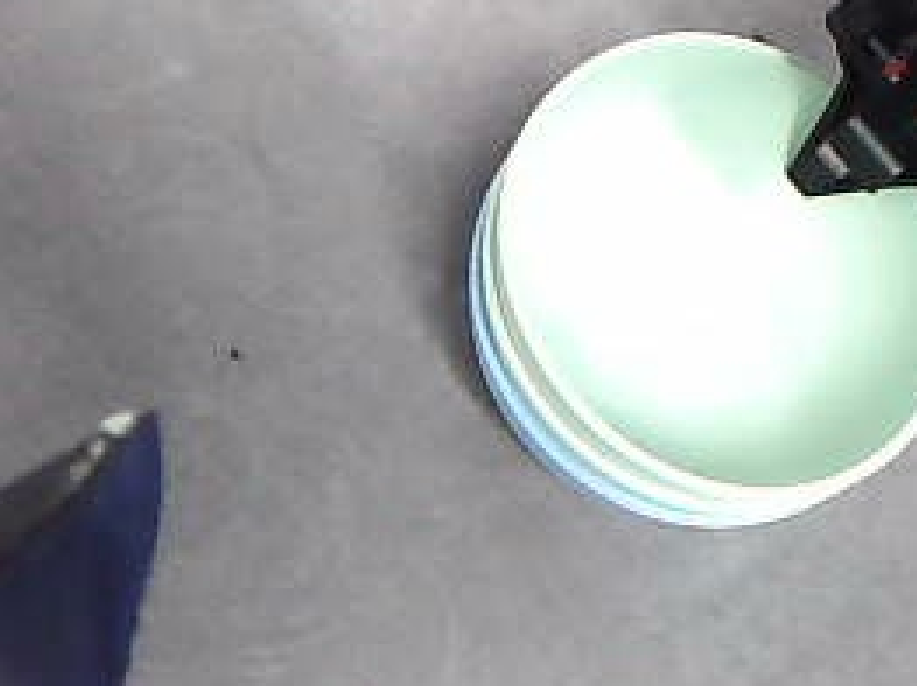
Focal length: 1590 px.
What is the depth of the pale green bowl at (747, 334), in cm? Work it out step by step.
Real size ≈ 15.1 cm
Edges: (543, 98), (884, 460)
Apparent size = √((884 - 543)² + (460 - 98)²) = 497 px
Distance = focal length × real size / apparent size = 1590 × 15.1 / 497 = 48.3 cm
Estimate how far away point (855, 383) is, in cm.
48.8
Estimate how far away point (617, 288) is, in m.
0.524
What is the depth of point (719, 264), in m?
0.528
